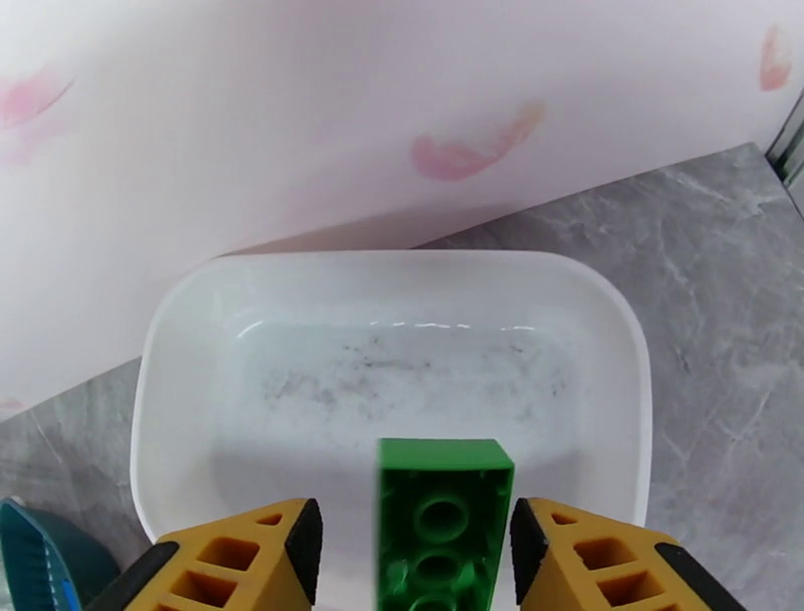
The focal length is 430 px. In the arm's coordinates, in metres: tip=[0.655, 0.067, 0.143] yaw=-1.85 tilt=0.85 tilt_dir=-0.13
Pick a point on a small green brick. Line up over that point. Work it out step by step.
Small green brick: at (445, 488)
Going straight down, the gripper lands at: (422, 520)
Error right in the image ~ 0.006 m
Error up in the image ~ 0.008 m
Image right, in the arm's axes = (cos(yaw), sin(yaw)) = (cos(-1.85), sin(-1.85)) = (-0.276, -0.961)
Image up, in the arm's axes = (-sin(yaw), cos(yaw)) = (0.961, -0.276)
Move = error right * image right + error up * image up = 0.006 * (-0.276, -0.961) + 0.008 * (0.961, -0.276) = (0.006, -0.008) m
Target = tip + move = (0.655, 0.067) + (0.006, -0.008) = (0.661, 0.059) m
Length of the move = sqrt(0.006**2 + (-0.008)**2) = 0.010 m
Lined up before the move (within 0.02 m)? 0.010 < 0.02, so yes
